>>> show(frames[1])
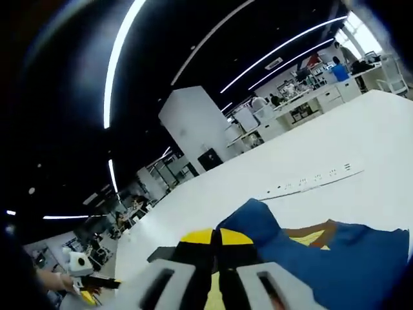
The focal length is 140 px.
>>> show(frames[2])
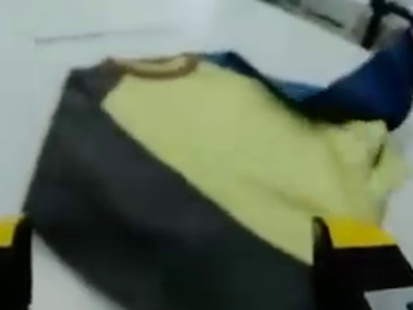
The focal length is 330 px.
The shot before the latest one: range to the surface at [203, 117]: 2.93m
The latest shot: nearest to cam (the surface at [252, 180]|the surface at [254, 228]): the surface at [254, 228]
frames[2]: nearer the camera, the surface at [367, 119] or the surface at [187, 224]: the surface at [187, 224]
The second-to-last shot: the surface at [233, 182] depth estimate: 0.62m
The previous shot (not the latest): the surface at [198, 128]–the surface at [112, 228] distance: 5.31m
